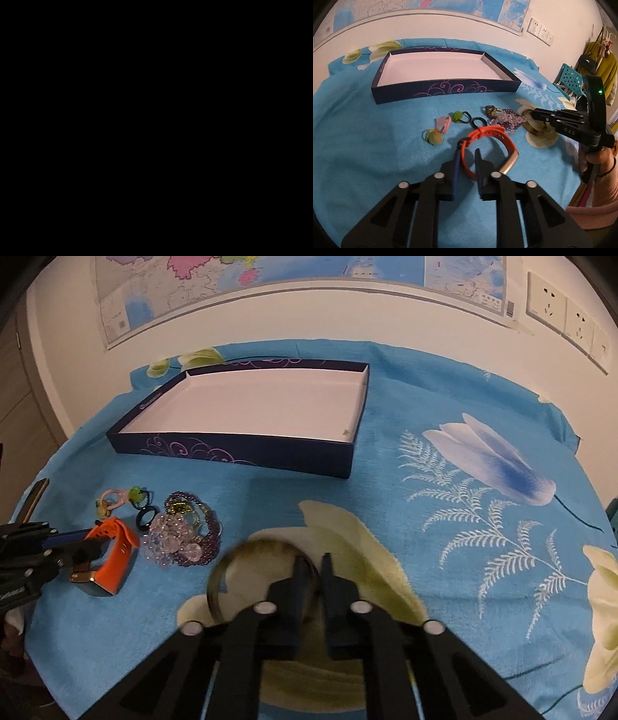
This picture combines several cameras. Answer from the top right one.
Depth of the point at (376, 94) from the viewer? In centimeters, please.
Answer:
The camera is 13.0 centimeters from the point at (376, 94).
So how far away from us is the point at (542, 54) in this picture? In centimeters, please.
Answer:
Approximately 51.3 centimeters.
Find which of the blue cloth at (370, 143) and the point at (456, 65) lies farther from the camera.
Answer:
It's the point at (456, 65).
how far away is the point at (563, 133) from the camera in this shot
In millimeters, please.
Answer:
Estimated at 132 millimeters.
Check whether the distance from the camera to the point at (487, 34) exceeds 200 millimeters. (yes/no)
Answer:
Yes
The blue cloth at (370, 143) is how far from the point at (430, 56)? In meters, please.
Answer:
Approximately 0.269 meters.
